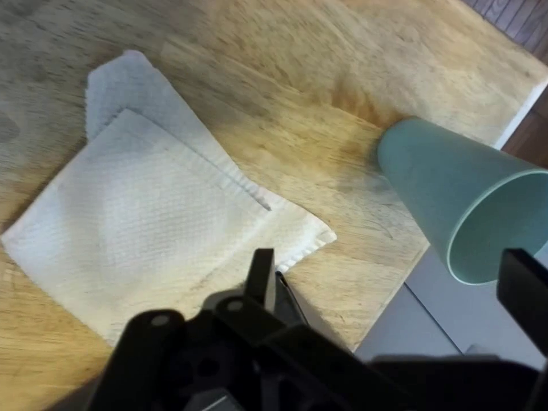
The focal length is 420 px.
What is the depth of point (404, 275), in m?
0.474
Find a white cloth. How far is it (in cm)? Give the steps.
Pixel: (138, 234)
Opposite edges: (70, 310), (220, 147)
Size in the image = sqrt((220 - 70)^2 + (310 - 147)^2) = 222 px
Physical size ≈ 17.9 cm
Depth = focal length * physical size / size in the image = 420 * 17.9 / 222 = 33.9 cm
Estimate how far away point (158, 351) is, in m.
0.095
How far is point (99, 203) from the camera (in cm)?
29.5
